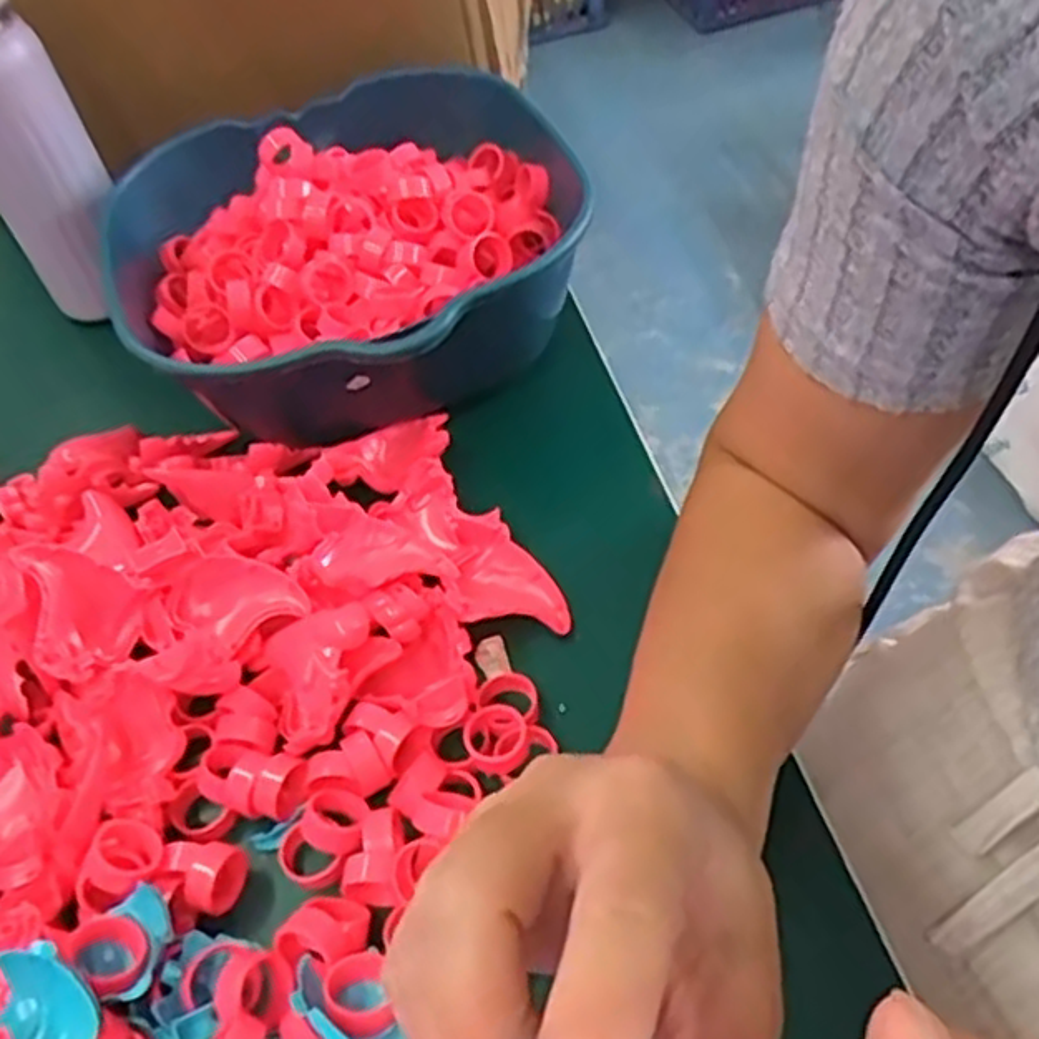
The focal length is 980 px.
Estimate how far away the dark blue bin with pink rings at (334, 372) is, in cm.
56.3
